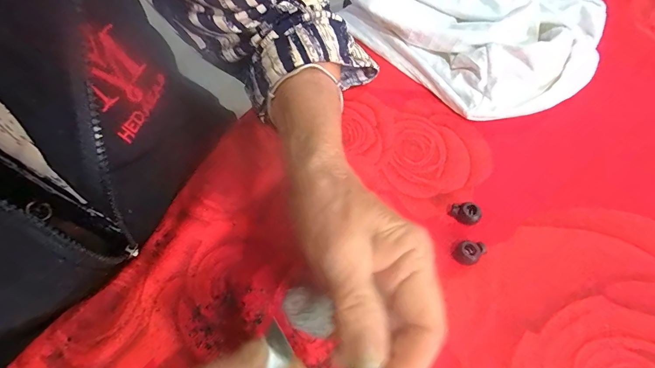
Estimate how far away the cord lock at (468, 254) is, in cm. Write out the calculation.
Edge pixels: (451, 252), (485, 252)
Actual size ≈ 2.2 cm
Apparent size = 485 - 451 = 34 px
Focal length ≈ 350 px
Distance from the camera = focal length × actual size / apparent size = 350 × 2.2 / 34 = 22.6 cm
